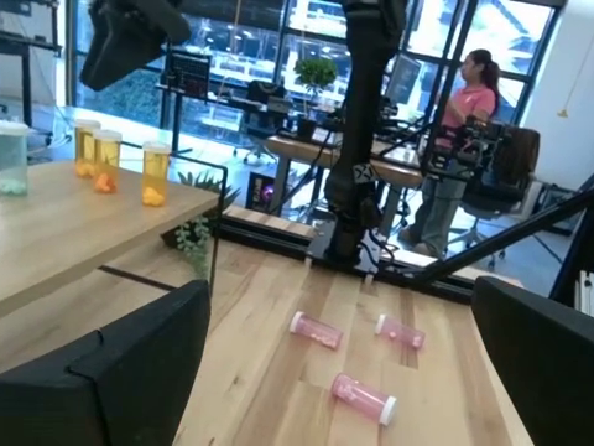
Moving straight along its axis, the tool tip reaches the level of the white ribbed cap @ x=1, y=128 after 24.2 centimetres.
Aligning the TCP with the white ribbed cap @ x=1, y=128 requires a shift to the left.
